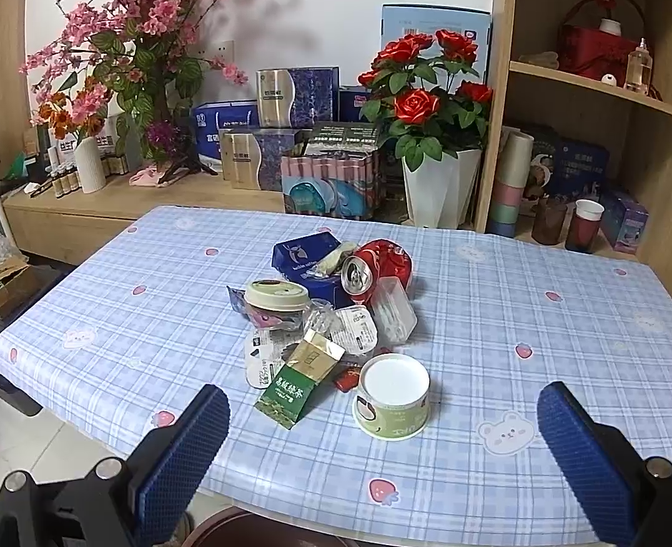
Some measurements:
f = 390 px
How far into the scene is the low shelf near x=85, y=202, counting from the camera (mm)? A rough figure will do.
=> Approx. 1120 mm.
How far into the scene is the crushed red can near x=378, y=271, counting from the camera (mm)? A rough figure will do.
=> Approx. 502 mm.
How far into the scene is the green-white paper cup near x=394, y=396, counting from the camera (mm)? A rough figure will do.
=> Approx. 363 mm.
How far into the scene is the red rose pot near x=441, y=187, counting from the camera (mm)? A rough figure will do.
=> Approx. 744 mm.
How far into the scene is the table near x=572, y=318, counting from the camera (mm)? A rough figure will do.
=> Approx. 518 mm.
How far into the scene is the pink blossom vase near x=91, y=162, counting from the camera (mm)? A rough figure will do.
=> Approx. 1142 mm.
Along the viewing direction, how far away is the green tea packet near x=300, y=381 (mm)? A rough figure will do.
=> Approx. 413 mm.
